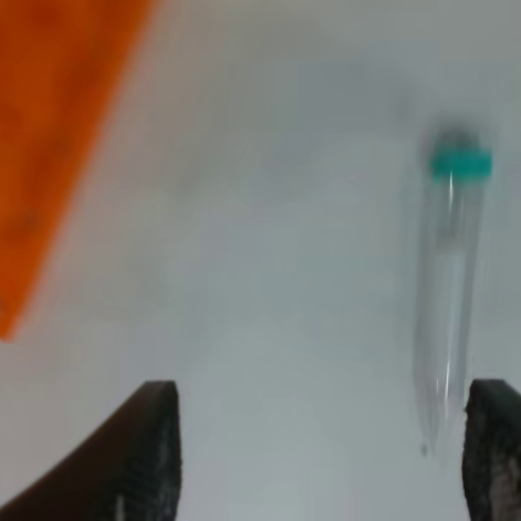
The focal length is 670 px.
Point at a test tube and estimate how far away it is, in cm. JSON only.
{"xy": [447, 289], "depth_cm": 25.3}
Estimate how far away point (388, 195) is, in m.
0.25
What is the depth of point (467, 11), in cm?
24.8
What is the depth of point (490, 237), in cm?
25.1
